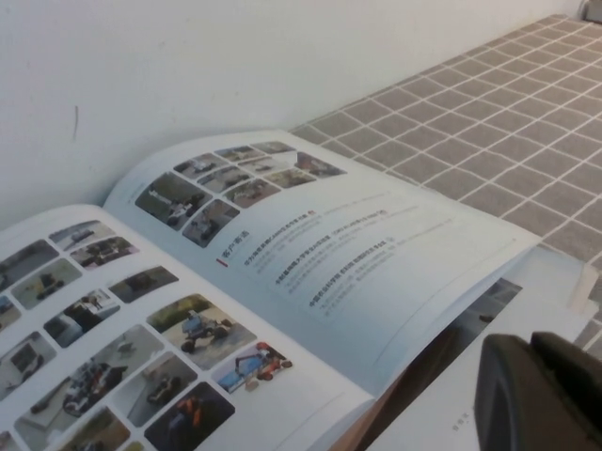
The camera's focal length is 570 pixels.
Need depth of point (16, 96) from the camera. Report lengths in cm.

Somewhere near 40.9 centimetres.

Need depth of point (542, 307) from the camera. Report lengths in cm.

Somewhere near 40.4 centimetres.

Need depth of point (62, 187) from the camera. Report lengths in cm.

Somewhere near 47.2 centimetres.

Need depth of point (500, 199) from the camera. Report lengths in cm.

Somewhere near 53.8 centimetres.

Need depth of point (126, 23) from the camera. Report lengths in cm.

Somewhere near 44.0 centimetres.

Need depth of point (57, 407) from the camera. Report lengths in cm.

Somewhere near 31.2 centimetres.

